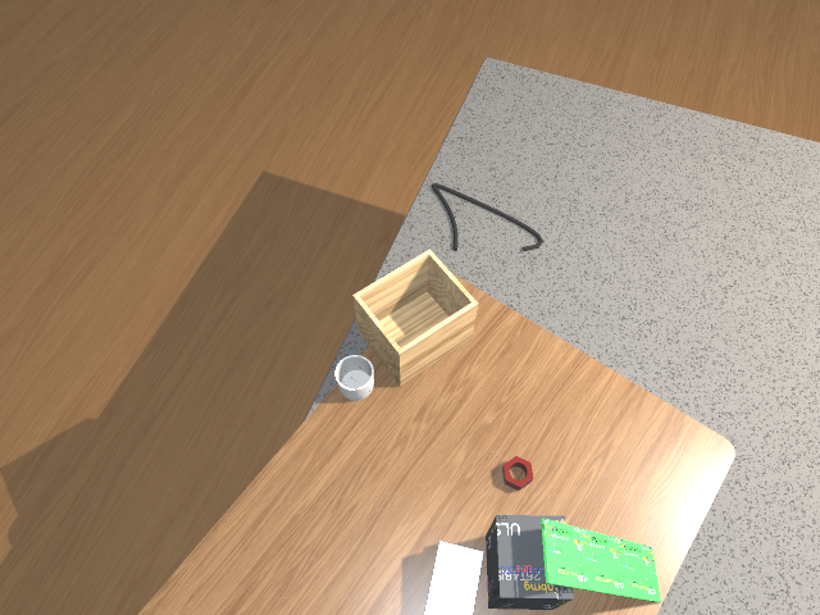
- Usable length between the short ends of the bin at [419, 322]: 10.5 centimeters
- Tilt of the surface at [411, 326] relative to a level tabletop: 0 deg
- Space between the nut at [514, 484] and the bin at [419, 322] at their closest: 15.6 centimeters
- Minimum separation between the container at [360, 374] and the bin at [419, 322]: 2.0 centimeters
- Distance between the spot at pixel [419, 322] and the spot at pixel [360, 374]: 10.7 centimeters
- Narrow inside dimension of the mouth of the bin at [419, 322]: 8.6 centimeters
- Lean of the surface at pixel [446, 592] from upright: 90 deg
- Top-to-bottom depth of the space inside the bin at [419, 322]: 9.0 centimeters
